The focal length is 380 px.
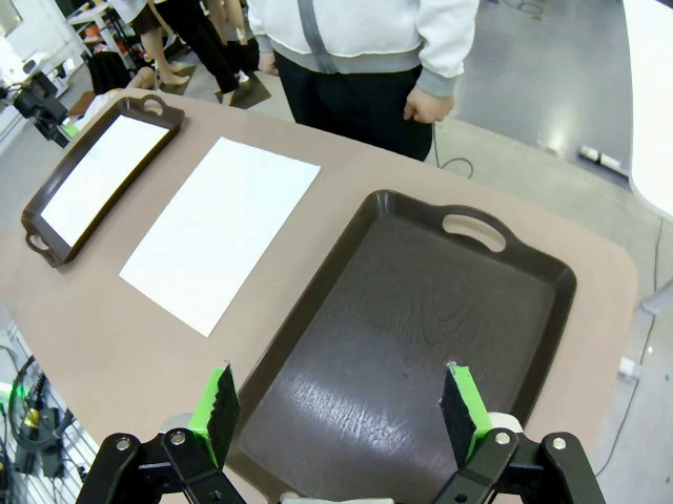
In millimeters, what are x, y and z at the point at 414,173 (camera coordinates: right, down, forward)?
(110, -127, 526)

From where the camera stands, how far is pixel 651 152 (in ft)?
1.607

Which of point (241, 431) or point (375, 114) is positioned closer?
point (241, 431)

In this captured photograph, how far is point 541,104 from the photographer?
177.2 cm

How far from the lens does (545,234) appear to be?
0.450m

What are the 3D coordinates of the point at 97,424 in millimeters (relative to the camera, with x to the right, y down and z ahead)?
(-343, 232, 429)

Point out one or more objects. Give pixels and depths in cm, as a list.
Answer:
- sheet (223,230): 53.7 cm

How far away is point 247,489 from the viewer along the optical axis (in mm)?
369

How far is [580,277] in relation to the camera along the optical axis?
41.5 cm

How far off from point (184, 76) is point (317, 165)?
238.7 centimetres

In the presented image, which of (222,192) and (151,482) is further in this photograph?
(222,192)

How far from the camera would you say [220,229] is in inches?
21.26

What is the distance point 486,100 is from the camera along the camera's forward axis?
1.834 m

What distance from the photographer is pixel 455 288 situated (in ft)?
1.423

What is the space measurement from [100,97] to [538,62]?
9.764ft

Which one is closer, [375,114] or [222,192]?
[222,192]

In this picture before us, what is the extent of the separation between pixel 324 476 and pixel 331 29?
2.150ft

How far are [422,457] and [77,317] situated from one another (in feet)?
1.814
